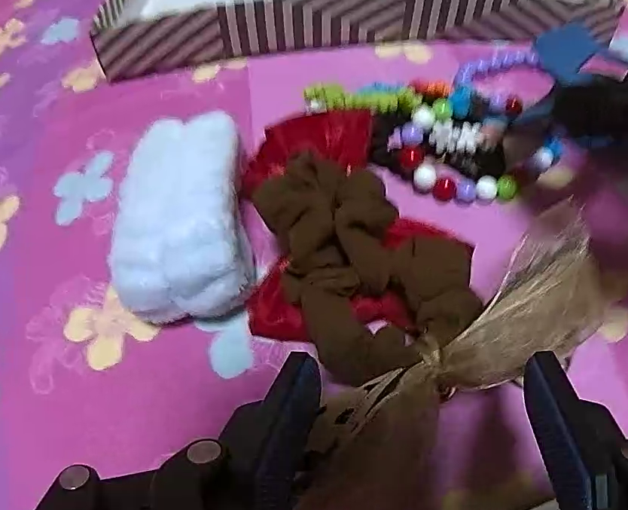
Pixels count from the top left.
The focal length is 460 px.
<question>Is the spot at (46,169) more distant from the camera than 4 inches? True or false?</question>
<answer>true</answer>
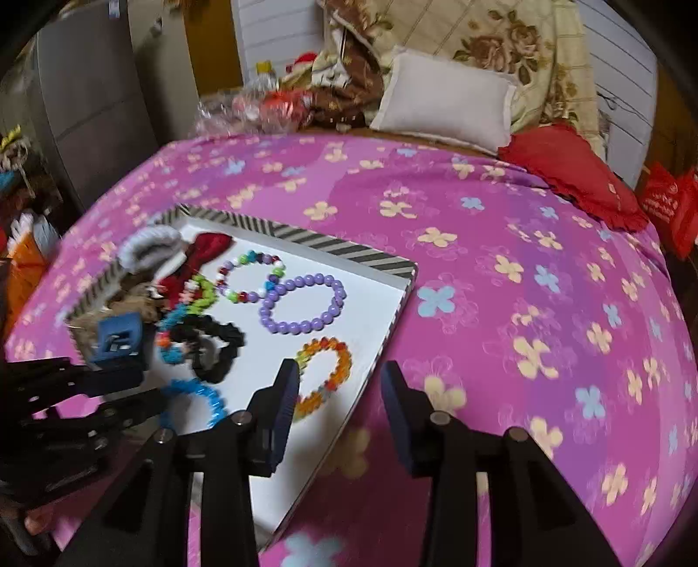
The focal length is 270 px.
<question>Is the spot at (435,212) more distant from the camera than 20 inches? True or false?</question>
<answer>false</answer>
